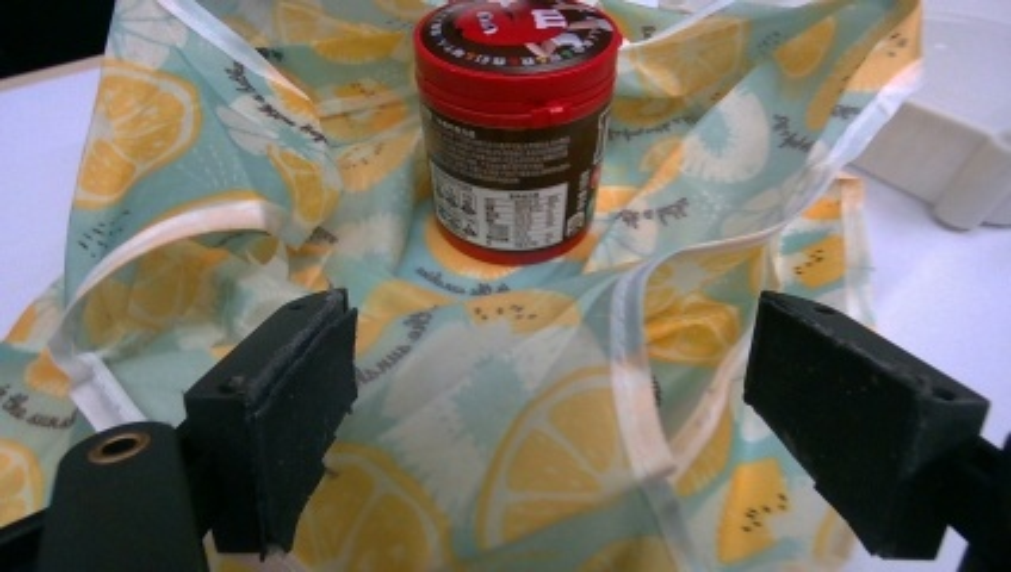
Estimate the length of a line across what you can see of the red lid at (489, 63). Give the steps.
Physical size ~ 5.7 cm
Edges: (418, 63), (613, 63)
Size in pixels = 613 - 418 = 195 px
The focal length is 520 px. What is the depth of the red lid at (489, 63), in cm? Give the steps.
Distance = focal length * physical size / size in pixels = 520 * 5.7 / 195 = 15.2 cm
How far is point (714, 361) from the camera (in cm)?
15.2
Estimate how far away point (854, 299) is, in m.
0.16
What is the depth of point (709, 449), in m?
0.13
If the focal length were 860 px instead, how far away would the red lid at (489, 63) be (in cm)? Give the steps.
Distance = focal length * physical size / size in pixels = 860 * 5.7 / 195 = 25.1 cm
